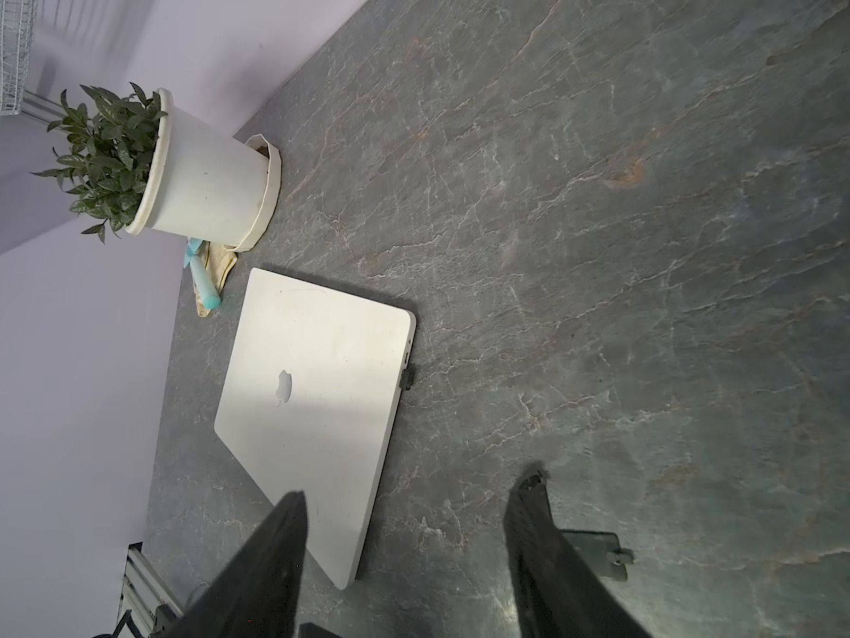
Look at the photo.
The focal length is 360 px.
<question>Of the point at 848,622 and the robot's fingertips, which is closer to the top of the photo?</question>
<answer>the robot's fingertips</answer>
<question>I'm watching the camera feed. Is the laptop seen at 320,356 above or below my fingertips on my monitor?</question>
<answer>above</answer>
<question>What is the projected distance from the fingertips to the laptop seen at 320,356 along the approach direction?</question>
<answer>24.0 cm</answer>
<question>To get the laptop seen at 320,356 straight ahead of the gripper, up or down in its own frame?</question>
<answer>down</answer>
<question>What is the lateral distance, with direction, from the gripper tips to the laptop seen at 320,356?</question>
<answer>left 8.5 cm</answer>
